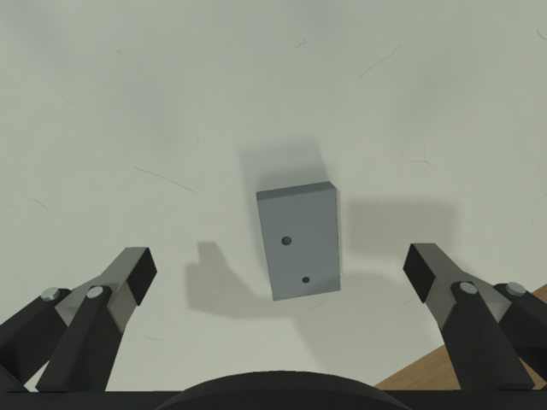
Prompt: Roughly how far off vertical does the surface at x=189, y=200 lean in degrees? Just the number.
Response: 90

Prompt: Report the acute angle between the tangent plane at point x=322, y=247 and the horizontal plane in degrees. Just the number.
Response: 0

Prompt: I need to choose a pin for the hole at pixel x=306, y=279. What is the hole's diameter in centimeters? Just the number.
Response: 0.5

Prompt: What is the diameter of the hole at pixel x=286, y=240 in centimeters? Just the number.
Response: 0.6

